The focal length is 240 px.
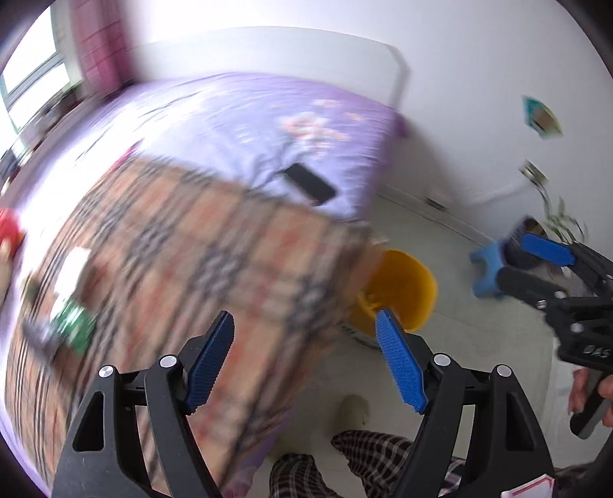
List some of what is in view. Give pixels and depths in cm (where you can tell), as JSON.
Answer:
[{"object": "plaid blanket", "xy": [192, 249], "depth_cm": 19.0}, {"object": "purple bed", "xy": [230, 115], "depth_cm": 75.5}, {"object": "yellow bin", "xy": [410, 283], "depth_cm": 67.0}, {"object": "black phone", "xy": [310, 184], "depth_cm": 57.2}, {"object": "white scrap", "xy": [73, 268]}]

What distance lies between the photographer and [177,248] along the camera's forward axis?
190 mm

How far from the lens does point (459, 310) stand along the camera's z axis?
0.927 m

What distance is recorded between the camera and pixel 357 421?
2.116 ft

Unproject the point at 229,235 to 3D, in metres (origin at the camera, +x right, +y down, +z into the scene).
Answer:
(-0.066, -0.014, 0.197)

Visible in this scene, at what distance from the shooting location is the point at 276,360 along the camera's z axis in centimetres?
14.8

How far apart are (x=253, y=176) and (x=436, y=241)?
0.991 meters

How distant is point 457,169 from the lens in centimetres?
87.5

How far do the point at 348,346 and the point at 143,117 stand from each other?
142.2 cm

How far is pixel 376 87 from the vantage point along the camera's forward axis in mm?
757

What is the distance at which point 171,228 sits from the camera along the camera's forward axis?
0.659 feet

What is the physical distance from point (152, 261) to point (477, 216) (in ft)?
4.455

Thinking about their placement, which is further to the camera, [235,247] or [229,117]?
[229,117]

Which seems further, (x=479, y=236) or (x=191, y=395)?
(x=479, y=236)

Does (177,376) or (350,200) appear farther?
(350,200)

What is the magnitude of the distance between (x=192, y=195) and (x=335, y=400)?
81.9 centimetres

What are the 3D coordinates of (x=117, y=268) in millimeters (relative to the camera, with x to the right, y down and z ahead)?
(-187, 16, 179)

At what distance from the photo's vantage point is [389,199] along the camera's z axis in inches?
47.74
